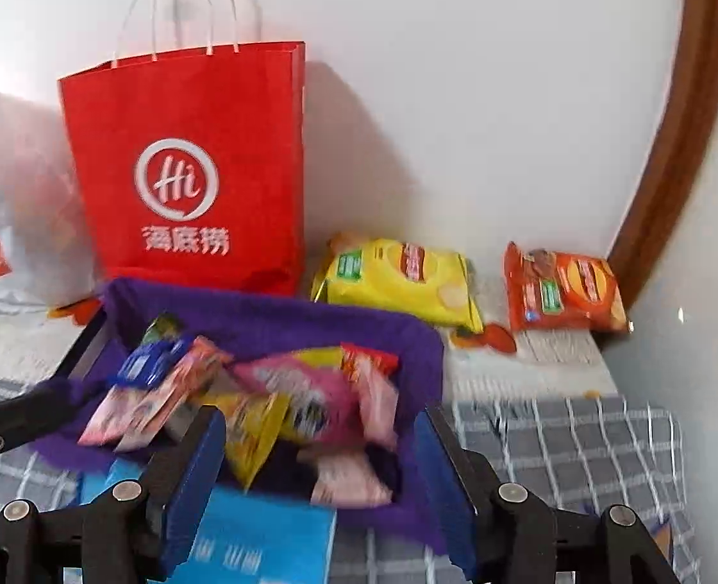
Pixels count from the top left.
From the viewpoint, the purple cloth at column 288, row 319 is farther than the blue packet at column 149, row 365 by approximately 5 inches.
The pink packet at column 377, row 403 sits 11 inches from the camera.
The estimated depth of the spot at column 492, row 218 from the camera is 19 inches.
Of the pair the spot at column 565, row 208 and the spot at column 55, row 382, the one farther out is the spot at column 565, row 208.
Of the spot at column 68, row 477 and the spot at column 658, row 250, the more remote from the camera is the spot at column 658, row 250.
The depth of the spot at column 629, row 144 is 16 inches.
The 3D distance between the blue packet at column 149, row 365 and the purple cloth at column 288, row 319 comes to 6 inches.
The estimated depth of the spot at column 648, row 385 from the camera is 18 inches.
